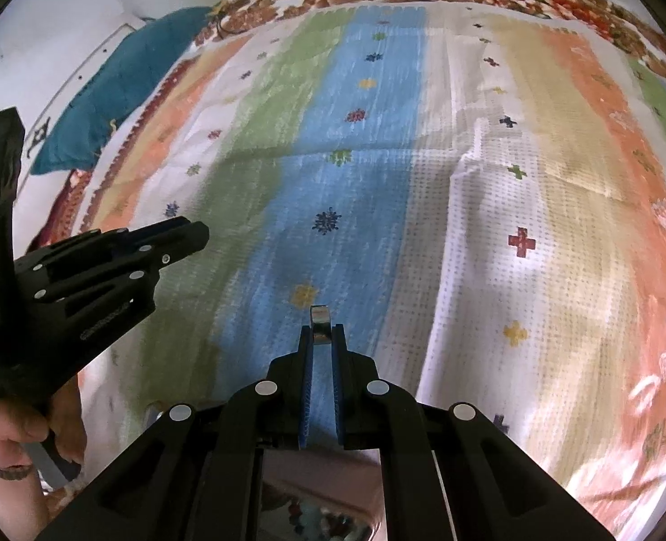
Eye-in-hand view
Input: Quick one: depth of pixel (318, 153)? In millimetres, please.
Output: approx. 226 millimetres
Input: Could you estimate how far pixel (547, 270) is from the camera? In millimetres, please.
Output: approx. 138 millimetres
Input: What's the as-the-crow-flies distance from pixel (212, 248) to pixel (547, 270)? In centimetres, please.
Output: approx. 26.2 centimetres
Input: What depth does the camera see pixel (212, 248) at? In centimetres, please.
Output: approx. 23.0 centimetres
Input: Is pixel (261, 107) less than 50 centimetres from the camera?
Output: yep
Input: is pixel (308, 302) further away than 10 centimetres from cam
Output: yep
